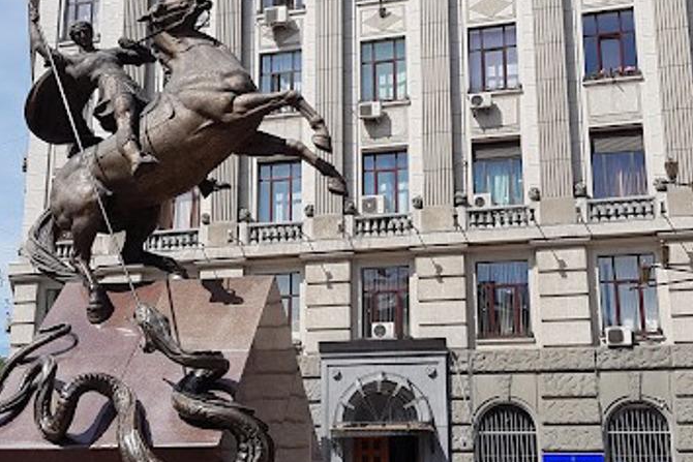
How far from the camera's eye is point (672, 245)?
2624cm

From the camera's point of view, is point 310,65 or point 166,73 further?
point 310,65

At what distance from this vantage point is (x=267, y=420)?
9.58 metres

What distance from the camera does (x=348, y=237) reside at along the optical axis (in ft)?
93.4

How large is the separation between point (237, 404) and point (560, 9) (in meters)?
22.4

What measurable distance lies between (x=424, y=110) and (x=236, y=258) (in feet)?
22.2

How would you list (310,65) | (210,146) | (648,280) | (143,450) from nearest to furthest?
(143,450), (210,146), (648,280), (310,65)

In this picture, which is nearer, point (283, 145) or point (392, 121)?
point (283, 145)

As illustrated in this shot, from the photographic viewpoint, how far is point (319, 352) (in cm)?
2795

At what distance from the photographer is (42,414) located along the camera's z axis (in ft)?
29.1

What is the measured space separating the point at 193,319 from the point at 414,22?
21742mm

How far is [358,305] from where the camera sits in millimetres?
28309

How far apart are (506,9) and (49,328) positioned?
864 inches

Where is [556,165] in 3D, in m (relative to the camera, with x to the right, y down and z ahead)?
(5.60, -1.74, 27.59)

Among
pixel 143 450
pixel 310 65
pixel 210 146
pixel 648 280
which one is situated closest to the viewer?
pixel 143 450

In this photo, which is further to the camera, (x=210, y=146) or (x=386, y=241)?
(x=386, y=241)

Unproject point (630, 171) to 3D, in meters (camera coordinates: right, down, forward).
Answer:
(7.54, -1.60, 27.57)

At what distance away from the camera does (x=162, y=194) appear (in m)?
10.4

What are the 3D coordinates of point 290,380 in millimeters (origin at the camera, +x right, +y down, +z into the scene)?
(-560, 1485, 10286)

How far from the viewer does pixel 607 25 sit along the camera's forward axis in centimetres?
2875

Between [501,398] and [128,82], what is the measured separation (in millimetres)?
18172

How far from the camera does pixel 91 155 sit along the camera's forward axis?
34.7 ft

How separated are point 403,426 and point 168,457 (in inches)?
739
